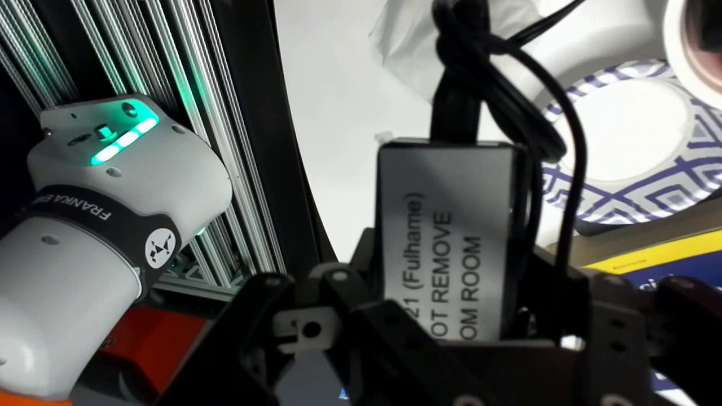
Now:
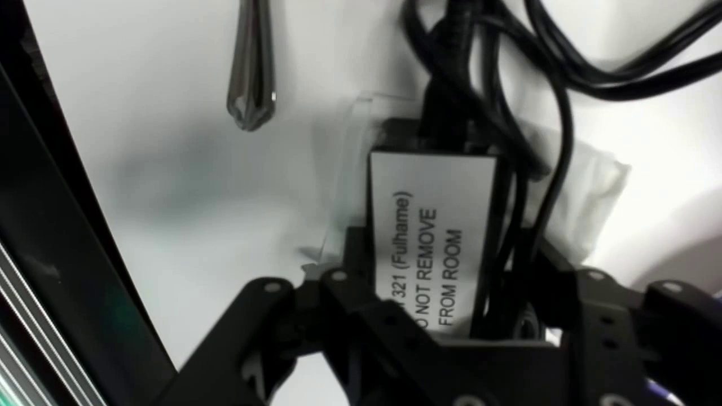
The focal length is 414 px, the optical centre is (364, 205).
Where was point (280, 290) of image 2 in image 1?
on the gripper
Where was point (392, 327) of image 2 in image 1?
on the gripper
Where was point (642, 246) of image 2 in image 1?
[562, 46]
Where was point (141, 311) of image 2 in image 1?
[272, 34]
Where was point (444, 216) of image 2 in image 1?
moved
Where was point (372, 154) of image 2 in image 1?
moved
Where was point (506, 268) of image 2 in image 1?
moved
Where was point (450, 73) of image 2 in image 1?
moved
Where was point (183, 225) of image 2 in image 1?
out of view
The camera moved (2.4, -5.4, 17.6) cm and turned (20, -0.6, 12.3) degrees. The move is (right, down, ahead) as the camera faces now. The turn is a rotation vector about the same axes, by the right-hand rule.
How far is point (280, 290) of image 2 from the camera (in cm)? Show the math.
Same point in image 1: it moves with the camera, so can't triangulate
Depth ~ 11.3 cm
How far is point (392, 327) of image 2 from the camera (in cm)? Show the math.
Same point in image 1: it moves with the camera, so can't triangulate
Depth ~ 9.2 cm
